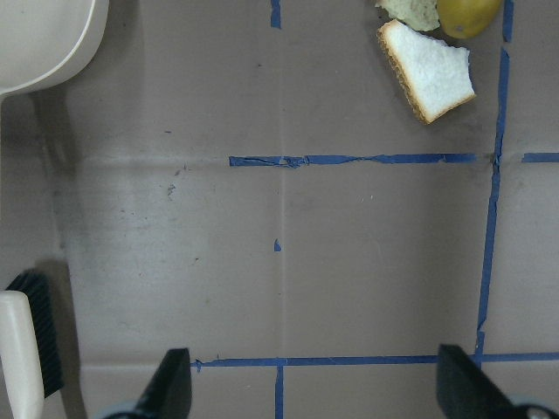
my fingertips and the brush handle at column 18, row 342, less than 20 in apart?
Yes.
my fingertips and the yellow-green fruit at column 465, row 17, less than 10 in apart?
No.
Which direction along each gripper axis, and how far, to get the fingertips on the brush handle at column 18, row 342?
11.2 in left / 4.3 in down / 9.7 in forward.
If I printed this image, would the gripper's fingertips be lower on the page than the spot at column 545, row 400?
No.
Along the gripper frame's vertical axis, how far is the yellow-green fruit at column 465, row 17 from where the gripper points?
8.2 in up.
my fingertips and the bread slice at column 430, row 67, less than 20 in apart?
Yes.
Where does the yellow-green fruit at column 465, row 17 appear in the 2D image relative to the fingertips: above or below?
Above.
